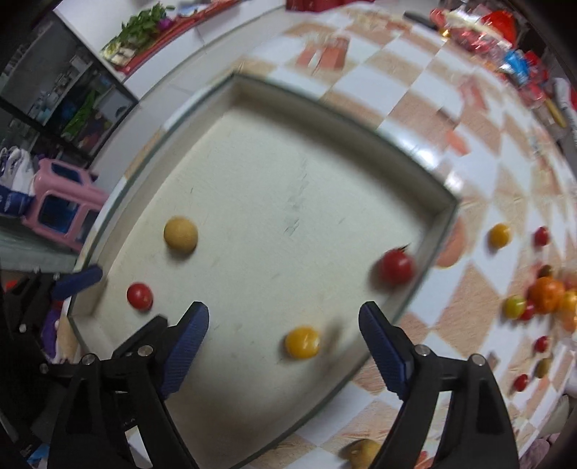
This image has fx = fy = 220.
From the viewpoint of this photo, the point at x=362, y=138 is 0.13 meters away.
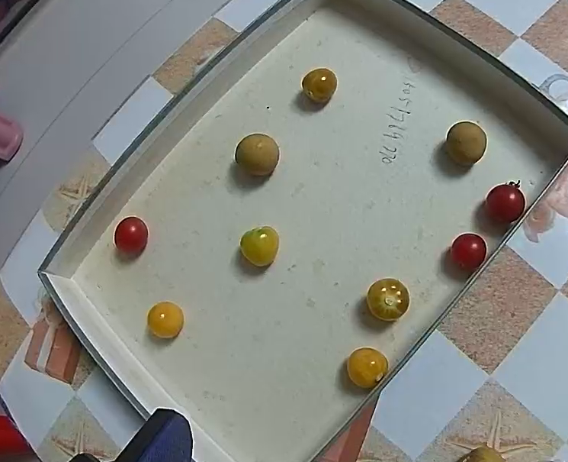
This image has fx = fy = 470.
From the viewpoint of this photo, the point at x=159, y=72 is 0.34 meters away.
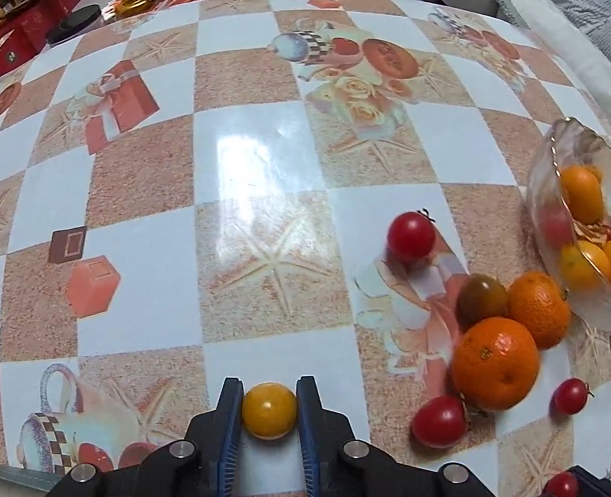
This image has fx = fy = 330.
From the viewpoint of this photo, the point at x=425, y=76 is 0.20 meters away.
